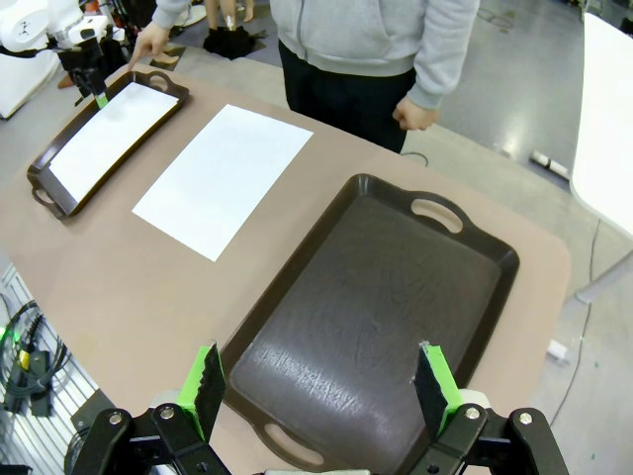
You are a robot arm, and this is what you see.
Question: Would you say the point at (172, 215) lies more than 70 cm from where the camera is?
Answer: no

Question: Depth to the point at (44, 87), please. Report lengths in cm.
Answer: ~244.0 cm

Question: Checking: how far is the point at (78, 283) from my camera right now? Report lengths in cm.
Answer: ~53.5 cm

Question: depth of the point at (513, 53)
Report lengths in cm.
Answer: ~219.7 cm

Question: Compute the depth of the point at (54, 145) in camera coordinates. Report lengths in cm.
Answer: ~68.8 cm

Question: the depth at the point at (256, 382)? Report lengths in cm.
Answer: ~44.3 cm

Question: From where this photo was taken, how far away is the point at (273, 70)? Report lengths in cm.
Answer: ~218.0 cm

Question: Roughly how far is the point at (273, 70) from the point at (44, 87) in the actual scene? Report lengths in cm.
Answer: ~233.5 cm

